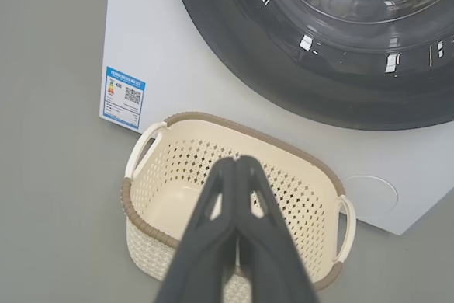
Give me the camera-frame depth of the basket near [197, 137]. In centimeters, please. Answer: Approximately 57 centimeters
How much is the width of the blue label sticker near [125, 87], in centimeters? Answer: Approximately 7 centimeters
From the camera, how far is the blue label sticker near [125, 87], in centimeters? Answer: Approximately 59 centimeters
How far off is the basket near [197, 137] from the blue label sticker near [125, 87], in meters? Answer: Approximately 0.14 meters
